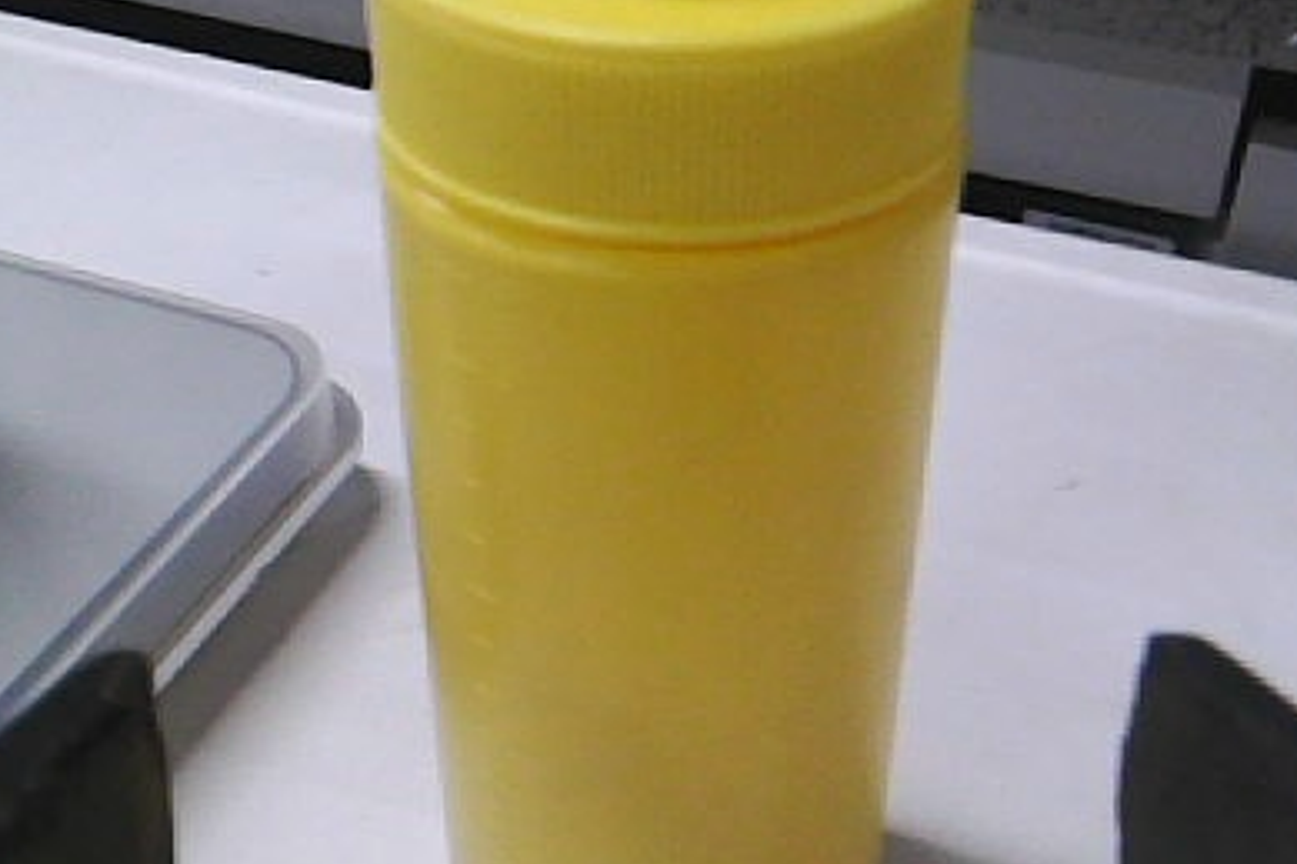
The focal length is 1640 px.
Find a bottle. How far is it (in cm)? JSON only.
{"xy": [671, 21], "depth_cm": 14.4}
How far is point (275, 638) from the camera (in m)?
0.30
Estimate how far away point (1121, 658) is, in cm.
30.3
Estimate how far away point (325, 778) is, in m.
0.28
